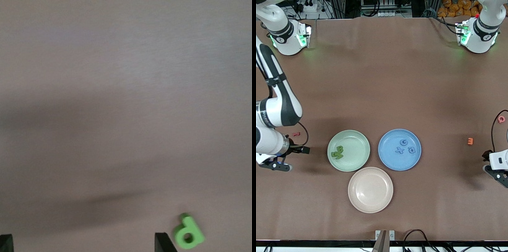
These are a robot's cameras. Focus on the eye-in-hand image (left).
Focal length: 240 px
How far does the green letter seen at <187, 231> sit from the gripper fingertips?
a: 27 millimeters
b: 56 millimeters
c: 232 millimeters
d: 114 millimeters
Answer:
d
